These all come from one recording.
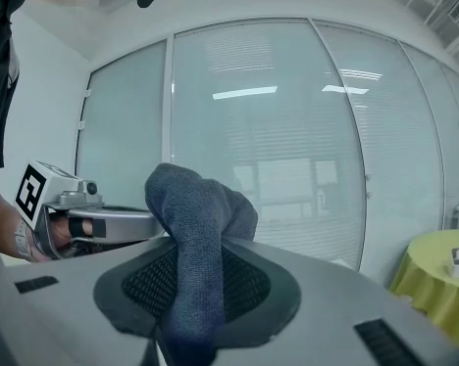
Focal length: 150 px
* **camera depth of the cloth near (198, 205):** 9.5 cm.
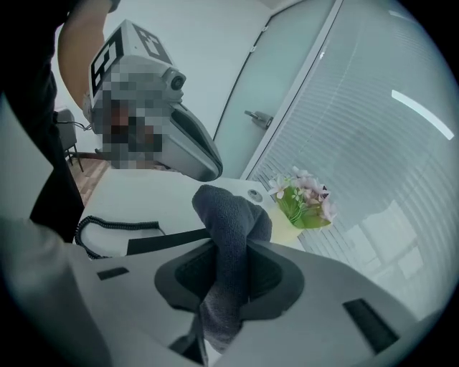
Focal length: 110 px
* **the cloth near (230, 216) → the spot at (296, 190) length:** 22.8 cm.
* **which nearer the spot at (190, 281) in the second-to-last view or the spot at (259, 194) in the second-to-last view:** The spot at (190, 281) in the second-to-last view.
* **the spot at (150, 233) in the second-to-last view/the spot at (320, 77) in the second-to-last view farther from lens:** The spot at (320, 77) in the second-to-last view.
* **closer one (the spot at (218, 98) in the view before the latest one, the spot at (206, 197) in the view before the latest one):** The spot at (206, 197) in the view before the latest one.
